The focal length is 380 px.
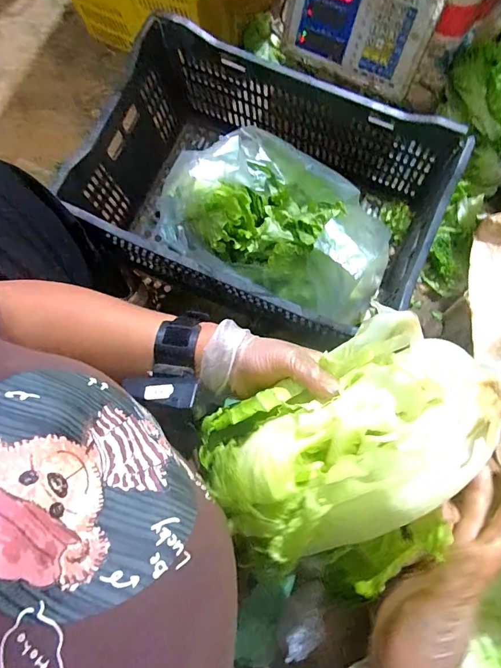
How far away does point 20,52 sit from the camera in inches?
45.19

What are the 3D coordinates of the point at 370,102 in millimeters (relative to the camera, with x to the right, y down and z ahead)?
(207, -389, 641)

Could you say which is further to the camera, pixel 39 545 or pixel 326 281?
pixel 326 281

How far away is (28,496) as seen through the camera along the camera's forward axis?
17.5cm

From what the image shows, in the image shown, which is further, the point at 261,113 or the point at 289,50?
the point at 261,113

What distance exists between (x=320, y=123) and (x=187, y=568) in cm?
77.7

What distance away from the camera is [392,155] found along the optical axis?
724 mm

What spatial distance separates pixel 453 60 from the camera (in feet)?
2.840

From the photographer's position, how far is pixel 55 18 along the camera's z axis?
1.104m

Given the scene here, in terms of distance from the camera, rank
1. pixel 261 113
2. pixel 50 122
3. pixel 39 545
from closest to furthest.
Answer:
pixel 39 545 → pixel 261 113 → pixel 50 122

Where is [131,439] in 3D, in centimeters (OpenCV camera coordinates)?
(-6.9, 6.3, 23.1)

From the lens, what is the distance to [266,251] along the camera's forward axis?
0.677 m

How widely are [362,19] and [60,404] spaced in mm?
747

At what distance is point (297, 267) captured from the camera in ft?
2.202

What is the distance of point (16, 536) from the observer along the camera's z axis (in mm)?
162

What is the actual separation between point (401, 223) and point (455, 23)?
428 mm

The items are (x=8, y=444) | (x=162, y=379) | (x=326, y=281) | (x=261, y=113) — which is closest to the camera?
(x=8, y=444)

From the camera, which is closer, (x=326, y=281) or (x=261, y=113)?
(x=326, y=281)

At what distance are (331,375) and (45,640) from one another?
20.5 centimetres

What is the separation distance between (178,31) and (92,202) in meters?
0.333

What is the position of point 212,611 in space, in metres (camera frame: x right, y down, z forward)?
(-0.019, 0.147, 0.197)

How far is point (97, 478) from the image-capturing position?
207 mm

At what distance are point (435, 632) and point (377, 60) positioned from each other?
787mm
